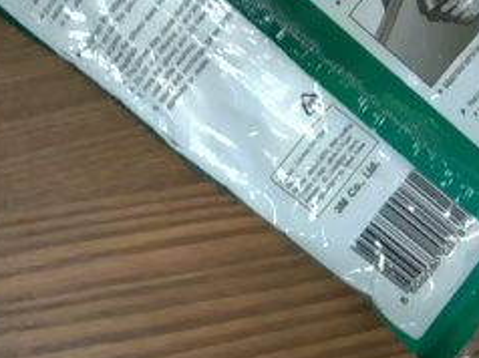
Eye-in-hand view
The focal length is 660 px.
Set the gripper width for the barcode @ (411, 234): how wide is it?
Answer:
0.036 metres
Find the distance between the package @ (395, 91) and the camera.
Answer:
0.225 metres
